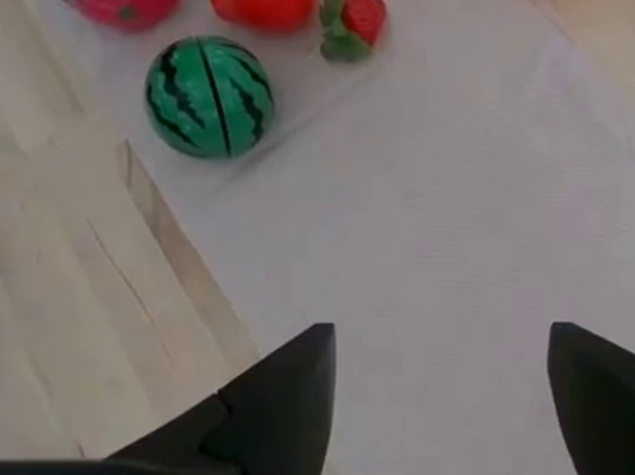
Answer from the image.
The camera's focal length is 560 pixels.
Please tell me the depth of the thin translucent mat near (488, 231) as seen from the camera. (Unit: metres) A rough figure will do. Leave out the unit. 0.28
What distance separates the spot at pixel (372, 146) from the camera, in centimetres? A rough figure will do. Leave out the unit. 30
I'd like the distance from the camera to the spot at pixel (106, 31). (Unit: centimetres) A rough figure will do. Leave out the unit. 36
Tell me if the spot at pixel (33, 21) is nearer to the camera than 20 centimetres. No
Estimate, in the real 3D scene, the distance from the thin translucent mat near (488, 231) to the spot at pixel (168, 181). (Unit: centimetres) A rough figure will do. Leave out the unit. 18
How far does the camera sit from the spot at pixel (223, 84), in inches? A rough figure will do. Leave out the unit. 11
